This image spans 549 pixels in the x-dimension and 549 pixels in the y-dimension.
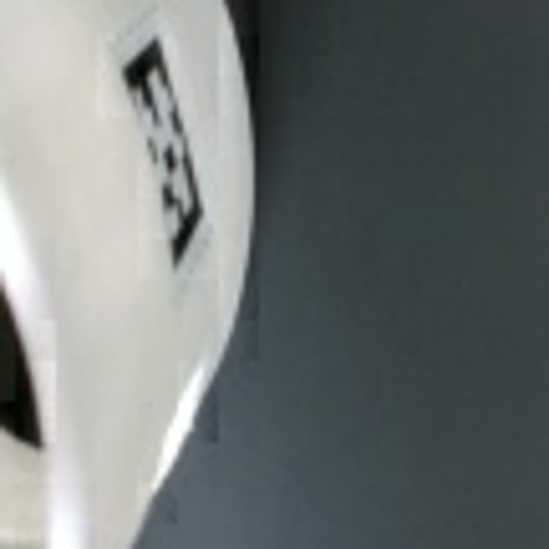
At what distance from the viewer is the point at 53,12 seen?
0.12m

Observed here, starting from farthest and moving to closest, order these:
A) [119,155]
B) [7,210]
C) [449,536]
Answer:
[449,536]
[119,155]
[7,210]

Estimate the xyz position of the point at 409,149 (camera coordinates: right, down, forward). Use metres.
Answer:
(0.032, -0.017, 0.188)

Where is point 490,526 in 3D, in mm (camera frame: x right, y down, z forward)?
(55, 36, 202)

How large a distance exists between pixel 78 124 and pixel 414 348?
0.347ft

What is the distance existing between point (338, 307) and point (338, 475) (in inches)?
0.97

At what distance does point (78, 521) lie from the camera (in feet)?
0.32

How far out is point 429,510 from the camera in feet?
0.66

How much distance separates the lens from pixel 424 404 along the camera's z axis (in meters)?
0.20

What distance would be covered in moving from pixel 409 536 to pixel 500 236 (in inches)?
1.91

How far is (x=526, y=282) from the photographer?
0.19 metres

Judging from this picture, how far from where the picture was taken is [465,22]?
184 mm

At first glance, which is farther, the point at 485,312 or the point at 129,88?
the point at 485,312

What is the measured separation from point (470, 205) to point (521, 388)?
0.03m

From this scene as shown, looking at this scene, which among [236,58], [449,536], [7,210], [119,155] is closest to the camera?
[7,210]

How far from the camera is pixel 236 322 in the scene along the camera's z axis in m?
0.20

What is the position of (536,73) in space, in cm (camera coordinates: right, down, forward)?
(6.1, -2.6, 18.5)

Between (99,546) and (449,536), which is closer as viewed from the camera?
(99,546)

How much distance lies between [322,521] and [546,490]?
57mm

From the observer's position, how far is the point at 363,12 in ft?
0.60

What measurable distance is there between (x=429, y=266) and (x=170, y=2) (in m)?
0.07

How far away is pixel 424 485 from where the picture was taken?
0.20 metres

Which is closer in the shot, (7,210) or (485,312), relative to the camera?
(7,210)
